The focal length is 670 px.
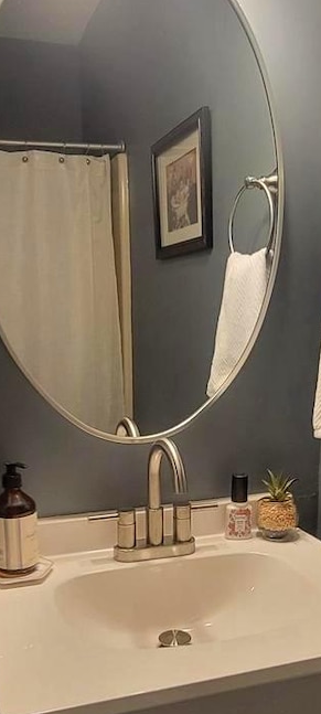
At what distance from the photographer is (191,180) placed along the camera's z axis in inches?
49.7

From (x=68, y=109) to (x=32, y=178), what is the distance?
0.41ft

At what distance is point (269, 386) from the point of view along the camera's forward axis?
1346 millimetres

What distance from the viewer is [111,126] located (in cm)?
121

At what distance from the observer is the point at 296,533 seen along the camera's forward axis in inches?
50.4

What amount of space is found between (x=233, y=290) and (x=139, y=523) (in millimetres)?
471

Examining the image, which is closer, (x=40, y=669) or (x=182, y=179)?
(x=40, y=669)

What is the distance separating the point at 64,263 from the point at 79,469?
364 millimetres

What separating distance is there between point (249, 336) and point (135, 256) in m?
0.27

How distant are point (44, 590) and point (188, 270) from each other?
24.6 inches

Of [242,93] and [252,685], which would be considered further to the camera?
[242,93]

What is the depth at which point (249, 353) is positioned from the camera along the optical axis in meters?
1.33

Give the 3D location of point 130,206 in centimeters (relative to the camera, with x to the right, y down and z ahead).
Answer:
(-5, -25, 122)

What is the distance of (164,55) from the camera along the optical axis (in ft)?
4.11

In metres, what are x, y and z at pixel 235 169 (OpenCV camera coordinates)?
(0.14, -0.33, 1.30)

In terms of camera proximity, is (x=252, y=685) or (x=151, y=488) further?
(x=151, y=488)

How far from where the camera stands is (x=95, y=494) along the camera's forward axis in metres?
1.23

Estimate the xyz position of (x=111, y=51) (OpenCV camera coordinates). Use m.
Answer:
(-0.08, -0.49, 1.21)

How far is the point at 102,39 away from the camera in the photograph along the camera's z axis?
121cm

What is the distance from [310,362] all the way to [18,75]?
73 cm

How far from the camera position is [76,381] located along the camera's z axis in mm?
1201
